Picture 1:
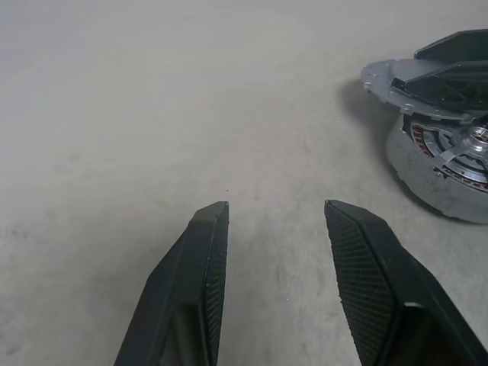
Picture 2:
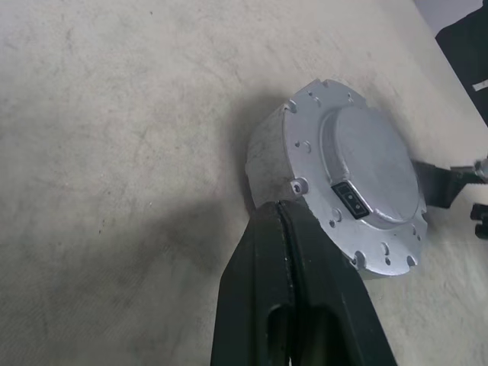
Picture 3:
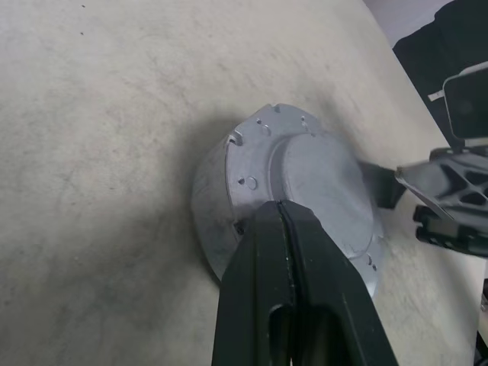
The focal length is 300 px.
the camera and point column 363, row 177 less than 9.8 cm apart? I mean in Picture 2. no
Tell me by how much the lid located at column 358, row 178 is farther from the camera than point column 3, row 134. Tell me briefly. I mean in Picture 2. Depth difference is 3.3 cm.
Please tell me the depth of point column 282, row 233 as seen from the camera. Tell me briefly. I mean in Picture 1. That's 16.1 cm.
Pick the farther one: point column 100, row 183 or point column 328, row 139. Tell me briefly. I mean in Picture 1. Point column 328, row 139 is the farther one.
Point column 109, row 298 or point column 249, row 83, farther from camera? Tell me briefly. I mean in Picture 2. I'd go with point column 249, row 83.
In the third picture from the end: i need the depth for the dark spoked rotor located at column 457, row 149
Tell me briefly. 16.4 cm or so.
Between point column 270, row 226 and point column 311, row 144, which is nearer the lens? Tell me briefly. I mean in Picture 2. It looks like point column 270, row 226 is nearer.
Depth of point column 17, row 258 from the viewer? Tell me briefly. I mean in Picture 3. Around 8.5 cm.
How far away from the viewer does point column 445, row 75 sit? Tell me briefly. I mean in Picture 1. Looks like 17.8 cm.
